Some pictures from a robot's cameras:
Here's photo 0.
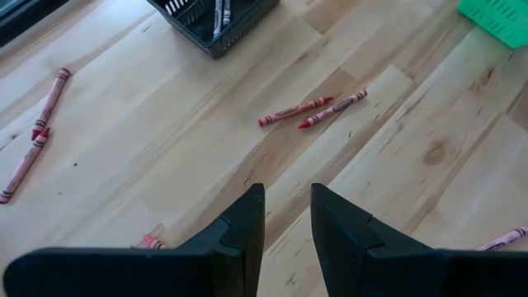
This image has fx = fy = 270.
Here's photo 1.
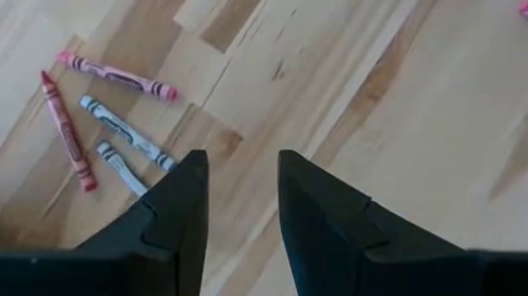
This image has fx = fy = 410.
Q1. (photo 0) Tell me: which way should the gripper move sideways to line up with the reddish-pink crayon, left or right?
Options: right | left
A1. left

